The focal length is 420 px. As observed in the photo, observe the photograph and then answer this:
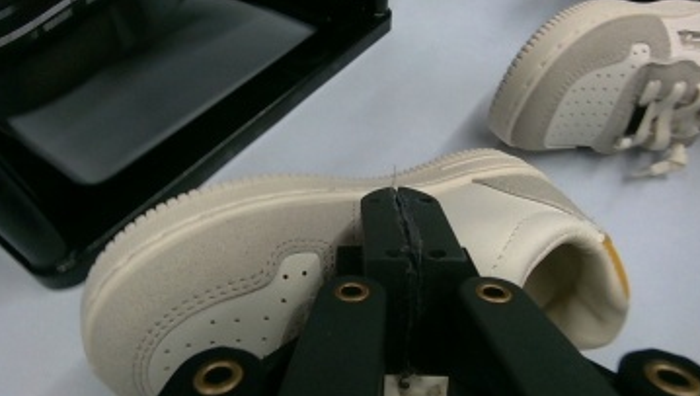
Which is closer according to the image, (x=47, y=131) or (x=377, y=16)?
(x=47, y=131)

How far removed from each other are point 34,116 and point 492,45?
30.0 centimetres

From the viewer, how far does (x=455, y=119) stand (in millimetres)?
254

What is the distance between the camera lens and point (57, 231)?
0.171 meters

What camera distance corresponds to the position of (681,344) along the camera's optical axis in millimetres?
172

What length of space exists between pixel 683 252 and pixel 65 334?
0.279 meters

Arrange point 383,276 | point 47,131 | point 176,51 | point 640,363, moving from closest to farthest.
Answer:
point 640,363
point 383,276
point 47,131
point 176,51

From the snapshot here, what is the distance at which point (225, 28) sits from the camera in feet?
1.021

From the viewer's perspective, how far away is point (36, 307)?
7.00 inches

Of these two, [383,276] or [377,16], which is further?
[377,16]

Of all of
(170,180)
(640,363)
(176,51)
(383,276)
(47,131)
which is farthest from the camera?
(176,51)

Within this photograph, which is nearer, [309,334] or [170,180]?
[309,334]

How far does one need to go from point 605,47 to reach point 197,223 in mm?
189

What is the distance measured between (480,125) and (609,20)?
8.4cm

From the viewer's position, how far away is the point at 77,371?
0.535 ft

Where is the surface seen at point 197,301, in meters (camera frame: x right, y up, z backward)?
(-0.035, -0.024, -0.097)

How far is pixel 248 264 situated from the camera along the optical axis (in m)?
0.101

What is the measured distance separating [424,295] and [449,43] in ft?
0.875

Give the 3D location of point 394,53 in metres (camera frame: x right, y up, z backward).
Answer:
(0.032, 0.101, -0.295)

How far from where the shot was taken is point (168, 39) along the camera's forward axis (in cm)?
30.0

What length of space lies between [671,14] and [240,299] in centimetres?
24.5

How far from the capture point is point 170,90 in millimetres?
265

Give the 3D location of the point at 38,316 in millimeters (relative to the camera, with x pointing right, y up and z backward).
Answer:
(-128, -49, -176)
